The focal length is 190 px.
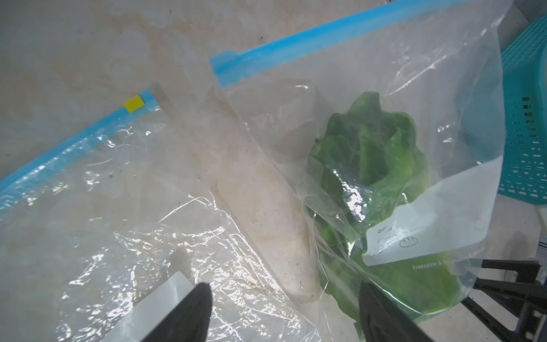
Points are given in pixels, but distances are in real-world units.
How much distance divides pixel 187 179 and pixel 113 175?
5.8 centimetres

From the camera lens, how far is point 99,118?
15.9 cm

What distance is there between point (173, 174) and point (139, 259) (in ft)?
0.257

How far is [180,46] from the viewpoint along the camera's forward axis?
176mm

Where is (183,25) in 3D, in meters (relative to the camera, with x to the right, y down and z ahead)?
(-0.088, -0.132, 0.175)

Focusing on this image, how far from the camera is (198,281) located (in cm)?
19.6

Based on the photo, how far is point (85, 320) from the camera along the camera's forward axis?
164 millimetres

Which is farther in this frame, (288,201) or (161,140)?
(288,201)

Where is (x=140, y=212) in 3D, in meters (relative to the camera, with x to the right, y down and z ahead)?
(-0.127, 0.028, 0.174)

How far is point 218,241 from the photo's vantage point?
20.0cm

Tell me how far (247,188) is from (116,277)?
13.7cm

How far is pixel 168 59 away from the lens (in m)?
0.173

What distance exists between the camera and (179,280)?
189mm

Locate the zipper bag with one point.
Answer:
[429,74]

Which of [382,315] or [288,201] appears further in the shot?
[288,201]

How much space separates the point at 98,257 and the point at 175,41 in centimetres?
19.1

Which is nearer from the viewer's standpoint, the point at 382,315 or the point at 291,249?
the point at 382,315

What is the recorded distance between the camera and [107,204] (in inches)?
6.50
